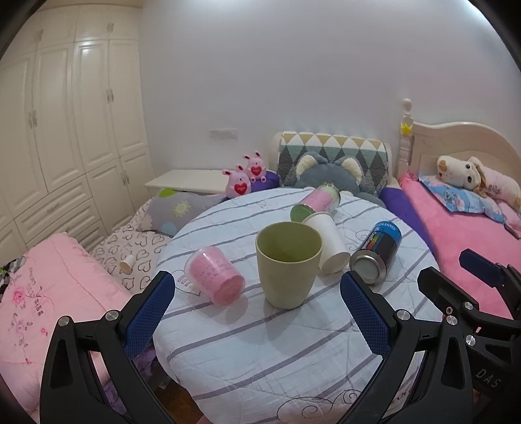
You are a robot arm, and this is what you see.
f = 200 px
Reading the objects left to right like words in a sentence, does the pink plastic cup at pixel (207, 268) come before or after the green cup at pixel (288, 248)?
Before.
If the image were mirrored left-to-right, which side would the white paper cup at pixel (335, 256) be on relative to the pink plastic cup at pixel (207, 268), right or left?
Left.
